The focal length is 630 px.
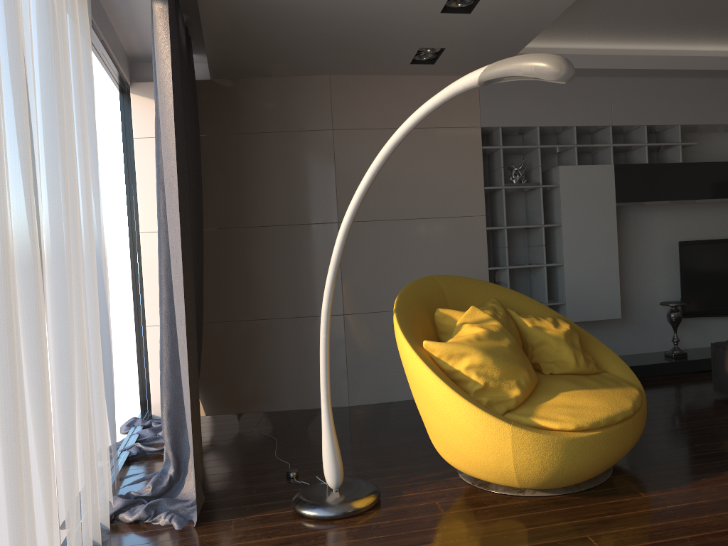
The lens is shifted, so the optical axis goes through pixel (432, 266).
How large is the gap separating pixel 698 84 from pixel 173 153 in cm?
442

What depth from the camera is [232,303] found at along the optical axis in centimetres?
468

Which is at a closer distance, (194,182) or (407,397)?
(194,182)

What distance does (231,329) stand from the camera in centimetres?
468

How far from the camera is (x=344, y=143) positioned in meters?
4.70

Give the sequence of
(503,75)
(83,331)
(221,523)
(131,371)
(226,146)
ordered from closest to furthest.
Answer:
(503,75), (83,331), (221,523), (131,371), (226,146)

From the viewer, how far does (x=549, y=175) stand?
5.27 metres

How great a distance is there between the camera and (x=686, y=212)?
5.76 m

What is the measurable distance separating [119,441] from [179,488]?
766 millimetres

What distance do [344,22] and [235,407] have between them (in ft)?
9.37

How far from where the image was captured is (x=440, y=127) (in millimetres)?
4865

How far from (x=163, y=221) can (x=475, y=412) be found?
176 cm

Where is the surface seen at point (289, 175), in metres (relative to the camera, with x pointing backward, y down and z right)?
(-4.67, -0.68, -1.07)

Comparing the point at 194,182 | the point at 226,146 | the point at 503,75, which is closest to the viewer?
the point at 503,75

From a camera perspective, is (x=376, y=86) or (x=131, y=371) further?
(x=376, y=86)

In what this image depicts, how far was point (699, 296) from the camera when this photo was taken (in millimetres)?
5652

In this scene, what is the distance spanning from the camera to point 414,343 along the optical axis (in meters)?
2.82

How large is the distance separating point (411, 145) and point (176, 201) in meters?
2.40

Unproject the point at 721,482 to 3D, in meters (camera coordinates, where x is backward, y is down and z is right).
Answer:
(-2.90, 1.00, 1.34)

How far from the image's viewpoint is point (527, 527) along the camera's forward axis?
2.54m

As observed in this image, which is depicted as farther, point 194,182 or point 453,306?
point 194,182

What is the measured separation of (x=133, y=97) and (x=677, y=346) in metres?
4.81

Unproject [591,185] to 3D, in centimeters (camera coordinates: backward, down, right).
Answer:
(-514, -67, 130)
